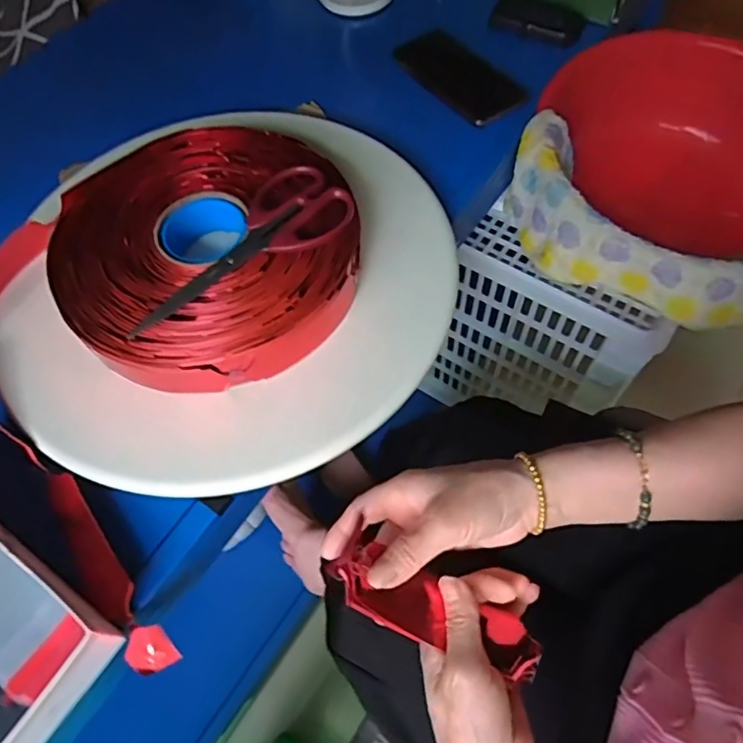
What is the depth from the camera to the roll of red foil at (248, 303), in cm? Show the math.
Opposite edges: (46, 258), (359, 258)
Actual size parallel to the image plane ~ 26.8 cm
Apparent size = 359 - 46 = 313 px
Focal length ~ 560 px
Depth = focal length * actual size / apparent size = 560 * 26.8 / 313 = 47.9 cm
